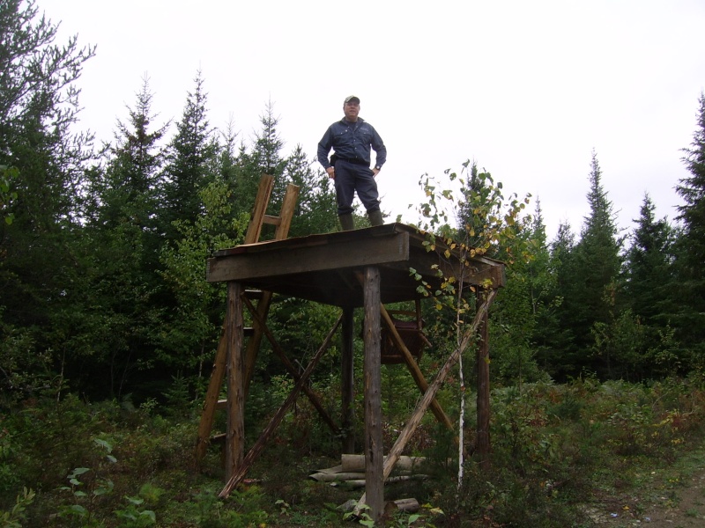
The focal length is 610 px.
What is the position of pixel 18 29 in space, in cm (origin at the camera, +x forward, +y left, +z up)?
(1585, 866, 608)

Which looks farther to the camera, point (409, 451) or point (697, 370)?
point (697, 370)

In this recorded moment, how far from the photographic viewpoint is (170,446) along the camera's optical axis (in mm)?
8195

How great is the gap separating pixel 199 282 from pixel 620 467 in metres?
12.1

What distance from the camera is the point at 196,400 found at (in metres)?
15.2

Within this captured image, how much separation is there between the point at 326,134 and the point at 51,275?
1109 cm

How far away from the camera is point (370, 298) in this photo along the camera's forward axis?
6047mm

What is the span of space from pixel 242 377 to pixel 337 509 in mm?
1886

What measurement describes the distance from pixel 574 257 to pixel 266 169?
19733 millimetres

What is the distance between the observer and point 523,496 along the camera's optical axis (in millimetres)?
5805

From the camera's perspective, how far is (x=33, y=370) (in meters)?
16.5

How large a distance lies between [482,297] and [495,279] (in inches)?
11.3

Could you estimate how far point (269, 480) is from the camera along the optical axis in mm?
6762

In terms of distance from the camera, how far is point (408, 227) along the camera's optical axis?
19.2 ft

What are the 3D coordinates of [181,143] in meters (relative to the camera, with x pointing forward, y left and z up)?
(23.06, 6.46, 4.53)

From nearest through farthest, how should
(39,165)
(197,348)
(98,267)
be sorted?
(39,165)
(98,267)
(197,348)

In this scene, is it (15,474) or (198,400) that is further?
(198,400)

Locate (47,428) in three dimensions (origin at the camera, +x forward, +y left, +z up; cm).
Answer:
(689, 344, -185)

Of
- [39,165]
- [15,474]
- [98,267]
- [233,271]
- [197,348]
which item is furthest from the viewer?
[197,348]

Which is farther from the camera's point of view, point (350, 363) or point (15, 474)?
point (350, 363)

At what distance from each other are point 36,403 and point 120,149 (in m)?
15.4

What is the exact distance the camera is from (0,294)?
14.7 m

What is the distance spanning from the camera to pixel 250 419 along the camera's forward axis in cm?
876
